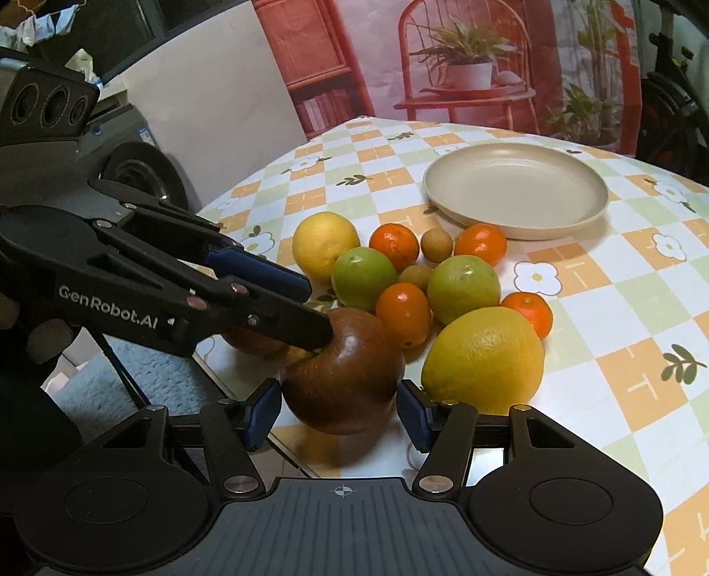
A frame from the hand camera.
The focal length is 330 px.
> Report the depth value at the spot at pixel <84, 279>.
Around 7.4 cm
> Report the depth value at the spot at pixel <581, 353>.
Around 16.5 cm
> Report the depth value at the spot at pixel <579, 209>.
Around 24.6 cm
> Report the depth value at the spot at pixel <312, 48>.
Around 68.1 cm
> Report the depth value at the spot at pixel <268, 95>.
Around 102.2 cm
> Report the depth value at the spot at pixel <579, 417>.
Around 14.0 cm
